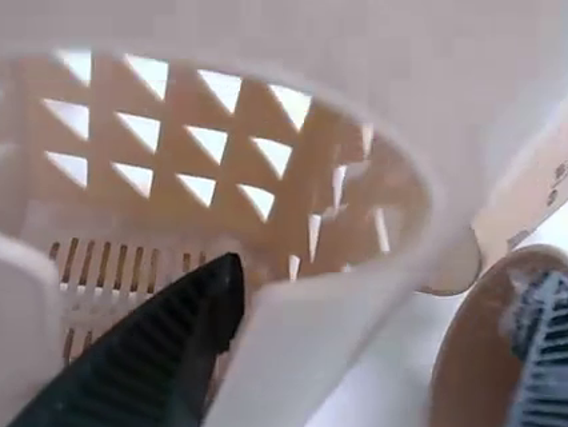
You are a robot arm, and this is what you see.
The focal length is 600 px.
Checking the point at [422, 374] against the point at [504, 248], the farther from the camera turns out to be the point at [422, 374].
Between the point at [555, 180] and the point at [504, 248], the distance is 2.7 centimetres.
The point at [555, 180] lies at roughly 17.2 centimetres from the camera.
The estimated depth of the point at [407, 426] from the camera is 18.2 centimetres.
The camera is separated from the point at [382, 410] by 18.3 centimetres.
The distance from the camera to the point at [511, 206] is 16.7 centimetres.
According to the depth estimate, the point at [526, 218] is 16.8 centimetres from the camera.
